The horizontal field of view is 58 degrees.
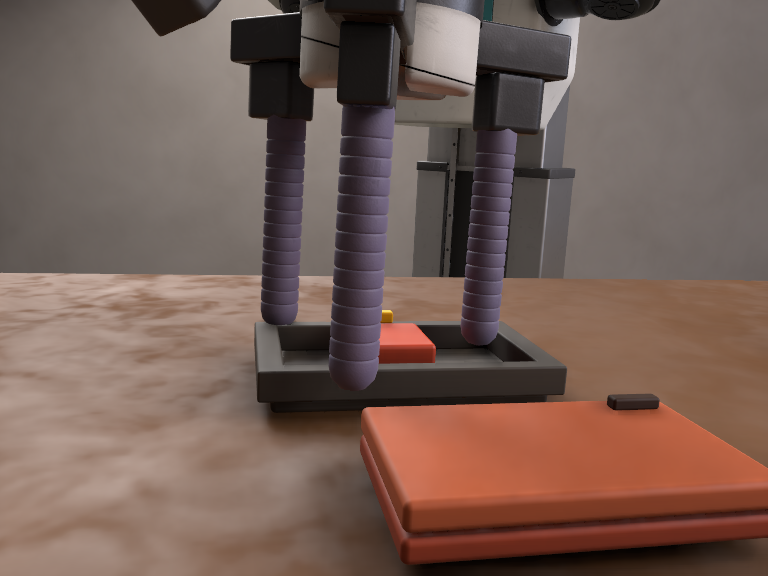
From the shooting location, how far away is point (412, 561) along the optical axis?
156 millimetres

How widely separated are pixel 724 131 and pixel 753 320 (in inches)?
129.62

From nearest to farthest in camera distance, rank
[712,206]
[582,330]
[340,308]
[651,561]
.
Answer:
[651,561] < [340,308] < [582,330] < [712,206]

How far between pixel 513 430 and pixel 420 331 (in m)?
0.10

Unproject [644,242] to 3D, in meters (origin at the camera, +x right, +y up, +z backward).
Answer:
(1.270, 0.222, -3.364)

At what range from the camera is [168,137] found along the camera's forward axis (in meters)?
2.84

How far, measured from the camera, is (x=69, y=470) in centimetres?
20.6

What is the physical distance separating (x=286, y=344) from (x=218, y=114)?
273.1cm

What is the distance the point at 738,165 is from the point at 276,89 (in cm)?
359.9

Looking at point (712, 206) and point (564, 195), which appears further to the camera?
point (712, 206)

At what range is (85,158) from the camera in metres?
2.80

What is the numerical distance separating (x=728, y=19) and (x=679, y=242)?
1053mm

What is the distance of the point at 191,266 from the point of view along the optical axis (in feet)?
9.73

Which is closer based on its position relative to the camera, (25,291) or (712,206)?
(25,291)

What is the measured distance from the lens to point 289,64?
287 millimetres

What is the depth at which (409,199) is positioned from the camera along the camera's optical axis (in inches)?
121.75

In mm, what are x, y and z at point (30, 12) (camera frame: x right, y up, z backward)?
(-1358, 1058, -2652)

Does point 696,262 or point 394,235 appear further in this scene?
point 696,262

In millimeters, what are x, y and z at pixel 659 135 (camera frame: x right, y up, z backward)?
(1303, 721, -3264)

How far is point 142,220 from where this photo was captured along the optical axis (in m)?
2.89

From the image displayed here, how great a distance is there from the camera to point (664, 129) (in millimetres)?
3263

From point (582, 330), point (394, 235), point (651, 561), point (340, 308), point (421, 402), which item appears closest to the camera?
point (651, 561)

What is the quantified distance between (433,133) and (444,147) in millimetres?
33
